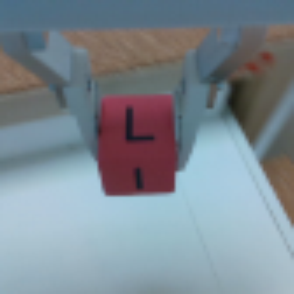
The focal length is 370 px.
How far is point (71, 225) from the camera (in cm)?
33.6
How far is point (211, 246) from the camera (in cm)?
33.7
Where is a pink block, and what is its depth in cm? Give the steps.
Location: (138, 152)
Endpoints: (99, 145), (173, 145)
Apparent span = 173 − 99 = 74 px
Actual span ≈ 3.3 cm
Depth = focal length × actual span ÷ apparent span = 370 × 3.3 ÷ 74 = 16.5 cm
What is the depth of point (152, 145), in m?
0.166
